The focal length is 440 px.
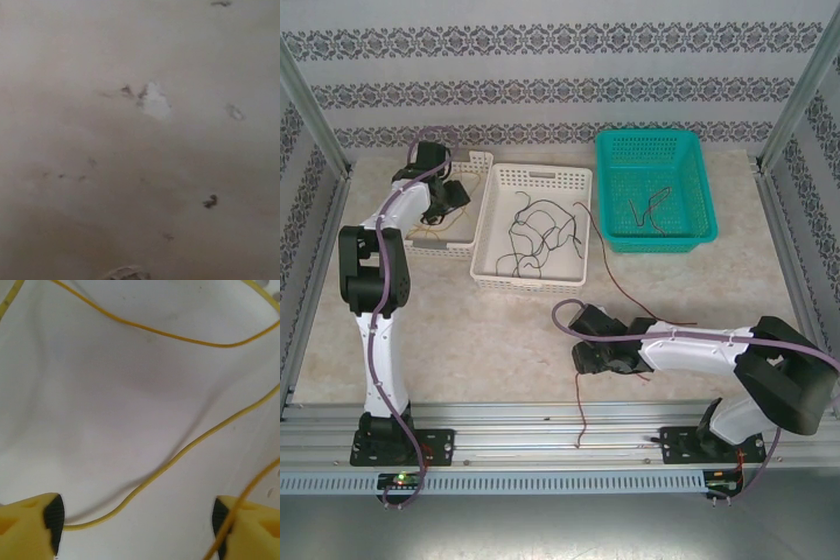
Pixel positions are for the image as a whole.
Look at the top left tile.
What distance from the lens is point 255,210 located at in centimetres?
9.2

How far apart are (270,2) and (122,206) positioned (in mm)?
49

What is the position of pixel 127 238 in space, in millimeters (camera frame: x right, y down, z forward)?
(-3, 21, 92)

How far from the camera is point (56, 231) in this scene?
91mm

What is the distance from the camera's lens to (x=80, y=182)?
3.56 inches

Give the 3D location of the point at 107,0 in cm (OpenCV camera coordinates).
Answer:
(-0.7, -2.8, 8.9)

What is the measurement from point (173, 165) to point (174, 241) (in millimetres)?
16

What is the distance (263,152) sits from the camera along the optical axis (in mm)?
91

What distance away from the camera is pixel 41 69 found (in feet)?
0.292

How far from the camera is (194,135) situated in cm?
9.1

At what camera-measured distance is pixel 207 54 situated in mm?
90

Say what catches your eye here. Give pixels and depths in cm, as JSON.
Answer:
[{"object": "table", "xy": [175, 52], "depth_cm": 9.0}]

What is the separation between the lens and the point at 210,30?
0.089m
